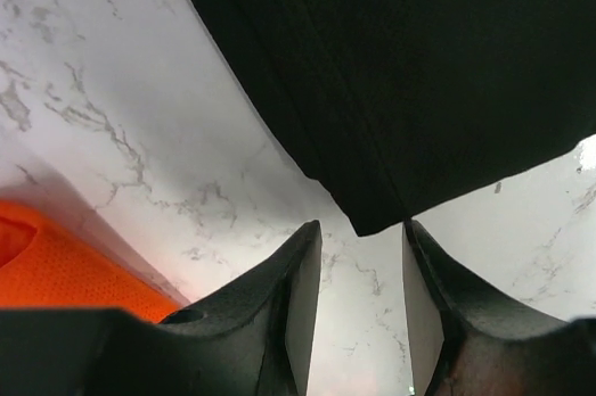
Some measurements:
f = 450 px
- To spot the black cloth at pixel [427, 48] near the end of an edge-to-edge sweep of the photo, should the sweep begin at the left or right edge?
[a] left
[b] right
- a
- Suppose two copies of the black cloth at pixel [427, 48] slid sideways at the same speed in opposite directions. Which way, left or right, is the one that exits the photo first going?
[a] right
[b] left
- a
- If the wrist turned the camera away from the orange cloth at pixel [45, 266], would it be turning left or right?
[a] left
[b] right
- b
